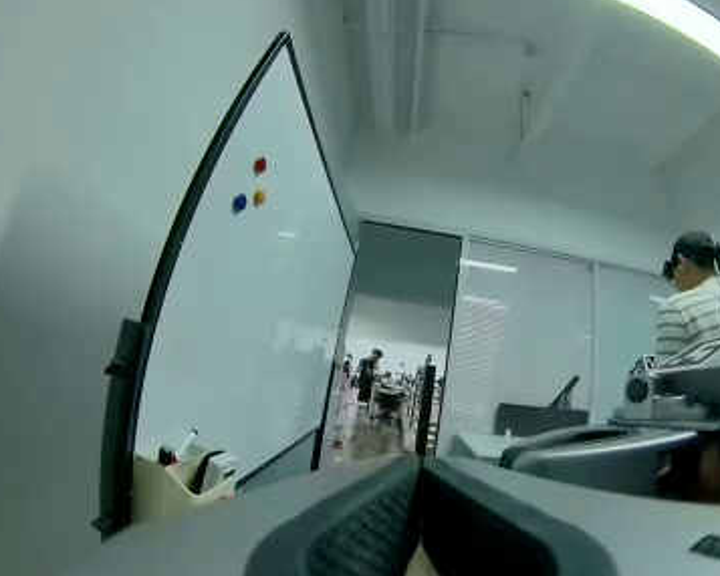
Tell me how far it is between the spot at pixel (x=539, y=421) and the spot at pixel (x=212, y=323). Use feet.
about 7.4 ft

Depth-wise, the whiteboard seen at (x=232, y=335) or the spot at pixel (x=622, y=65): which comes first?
the whiteboard seen at (x=232, y=335)

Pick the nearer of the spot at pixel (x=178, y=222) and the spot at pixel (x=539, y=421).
the spot at pixel (x=178, y=222)

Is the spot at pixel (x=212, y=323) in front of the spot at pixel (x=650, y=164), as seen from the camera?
yes

